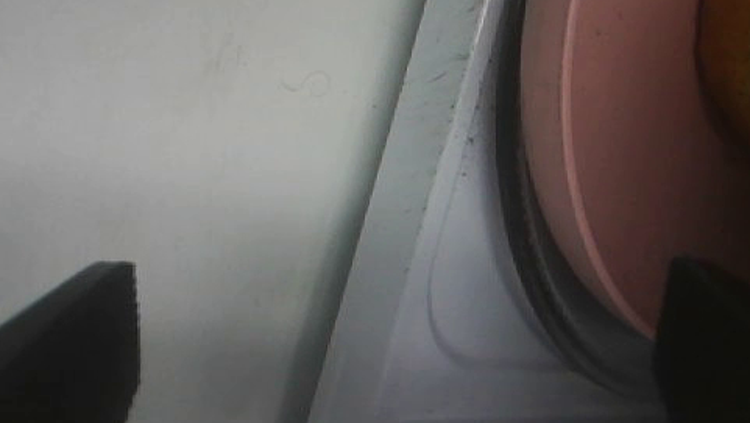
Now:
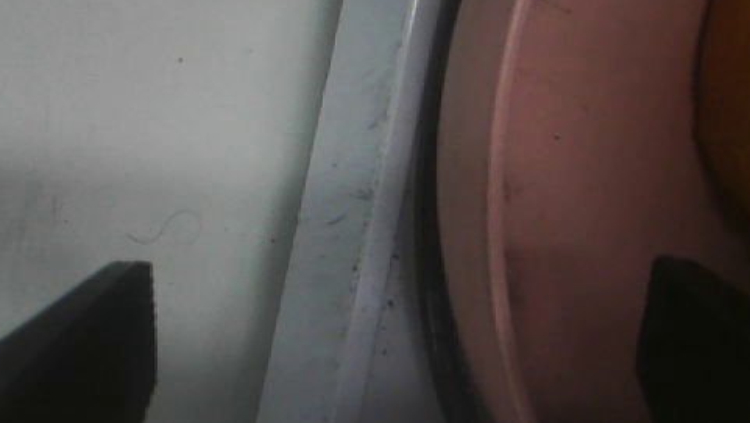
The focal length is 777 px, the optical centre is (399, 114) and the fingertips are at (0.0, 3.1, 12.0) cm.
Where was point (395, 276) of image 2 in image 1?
[476, 122]
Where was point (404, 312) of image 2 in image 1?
[480, 149]
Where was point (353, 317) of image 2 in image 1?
[449, 139]
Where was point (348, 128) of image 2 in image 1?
[450, 12]
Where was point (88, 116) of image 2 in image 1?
out of view
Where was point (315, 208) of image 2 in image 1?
[420, 70]
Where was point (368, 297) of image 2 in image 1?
[460, 128]
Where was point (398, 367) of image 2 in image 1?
[473, 187]
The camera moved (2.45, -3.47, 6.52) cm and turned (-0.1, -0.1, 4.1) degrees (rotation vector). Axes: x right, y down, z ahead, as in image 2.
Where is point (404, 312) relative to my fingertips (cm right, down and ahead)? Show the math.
In image 1: (480, 149)
Lens distortion: small
Without the rotation = (480, 149) rotated by (0.1, 0.1, -4.1) degrees = (484, 142)
Disparity in y = 142 − 312 = -170 px
Pixels from centre = 142 − 114 = 28 px
Depth = (focal length × move down − pixels from centre × move ahead) / disparity = (777 × (-3.47) − 28 × 6.52) / (-170) = (-2696.19 − 182.56) / (-170) = -2878.75 / (-170) = 16.9 cm
Right of the camera = (x − centre x) × depth / focal length = (404 − 399) × 16.9 / 777 = 0.1 cm
Down from the camera = (y − centre y) × depth / focal length = (312 − 114) × 16.9 / 777 = 4.3 cm
From the fingertips = (right, down, depth) − fingertips = (0.1, 4.3, 16.9) − (0.0, 3.1, 12.0) = (0.1, 1.2, 4.9) cm
Between the fingers? no
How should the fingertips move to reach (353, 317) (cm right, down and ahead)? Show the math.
In image 1: (449, 139)
Lens distortion: small
Without the rotation = (449, 139) rotated by (0.1, 0.1, -4.1) degrees = (452, 134)
Disparity in y = 134 − 317 = -183 px
Pixels from centre = 134 − 114 = 20 px
Depth = (focal length × move down − pixels from centre × move ahead) / disparity = (777 × (-3.47) − 20 × 6.52) / (-183) = (-2696.19 − 130.4) / (-183) = -2826.59 / (-183) = 15.4 cm
Right of the camera = (x − centre x) × depth / focal length = (353 − 399) × 15.4 / 777 = -0.9 cm
Down from the camera = (y − centre y) × depth / focal length = (317 − 114) × 15.4 / 777 = 4.0 cm
From the fingertips = (right, down, depth) − fingertips = (-0.9, 4.0, 15.4) − (0.0, 3.1, 12.0) = (-0.9, 0.9, 3.4) cm
Between the fingers? no
